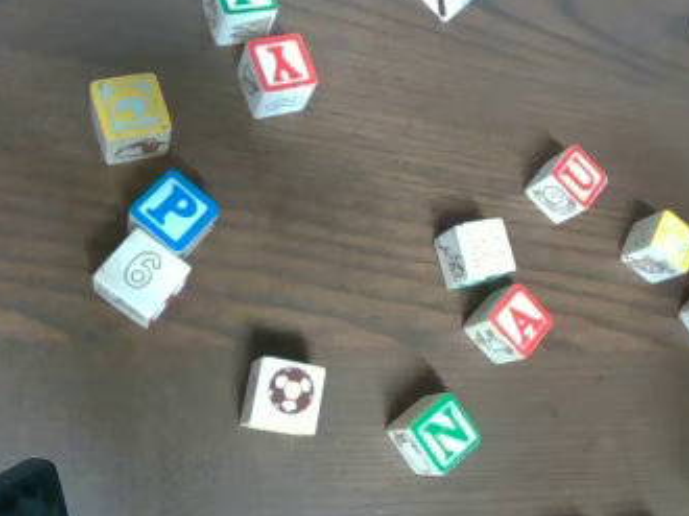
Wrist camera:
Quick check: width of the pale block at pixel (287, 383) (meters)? 0.034
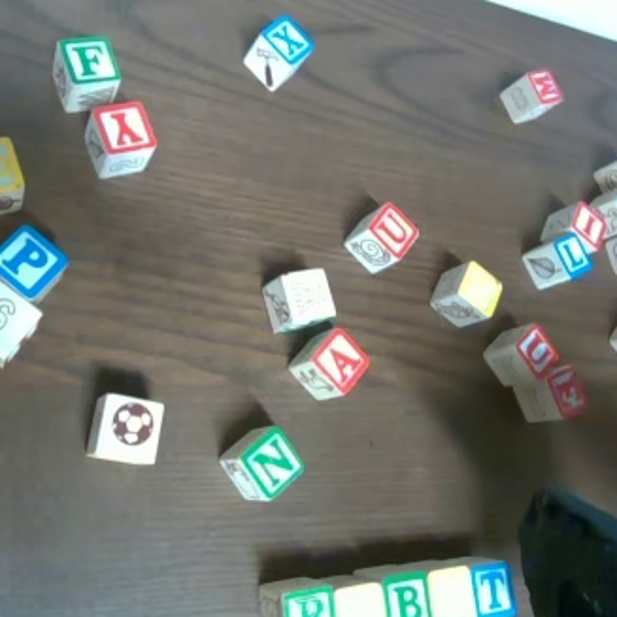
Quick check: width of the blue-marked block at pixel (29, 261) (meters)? 0.032
